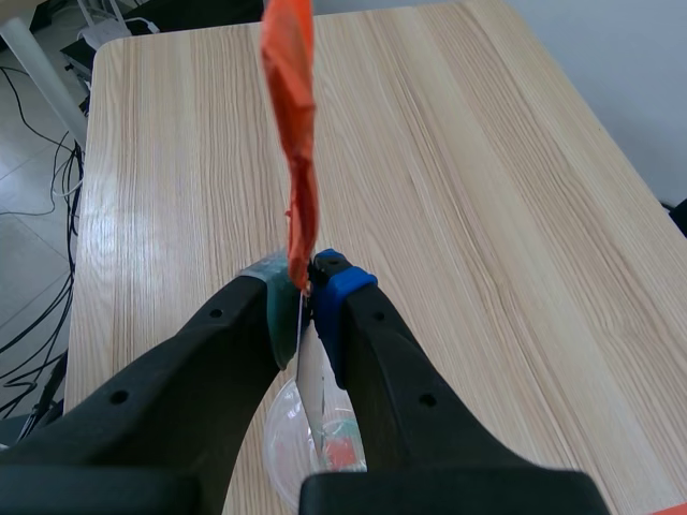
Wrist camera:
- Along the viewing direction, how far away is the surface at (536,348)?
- 38.0 cm
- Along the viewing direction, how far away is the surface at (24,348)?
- 108.8 cm
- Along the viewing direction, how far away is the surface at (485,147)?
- 49.9 cm
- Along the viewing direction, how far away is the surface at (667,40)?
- 64.8 cm
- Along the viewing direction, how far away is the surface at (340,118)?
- 51.2 cm
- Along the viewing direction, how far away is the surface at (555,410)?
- 35.4 cm
